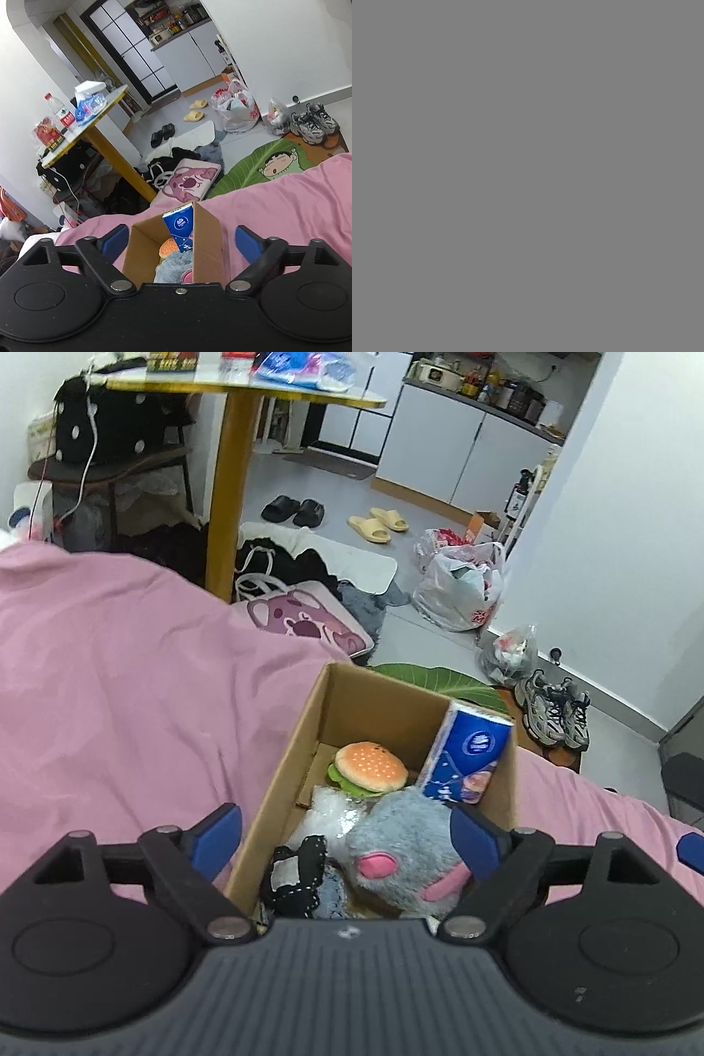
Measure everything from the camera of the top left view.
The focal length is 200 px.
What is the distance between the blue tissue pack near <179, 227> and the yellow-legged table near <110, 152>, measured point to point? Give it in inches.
Roughly 30.1 in in a straight line.
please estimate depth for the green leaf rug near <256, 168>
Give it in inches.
Its depth is about 40.1 in.
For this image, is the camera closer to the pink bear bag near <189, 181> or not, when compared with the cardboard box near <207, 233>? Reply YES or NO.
NO
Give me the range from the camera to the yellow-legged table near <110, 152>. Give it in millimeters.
About 969 mm.
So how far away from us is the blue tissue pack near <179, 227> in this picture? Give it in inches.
Its depth is about 12.3 in.
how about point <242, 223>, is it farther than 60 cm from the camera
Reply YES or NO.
NO
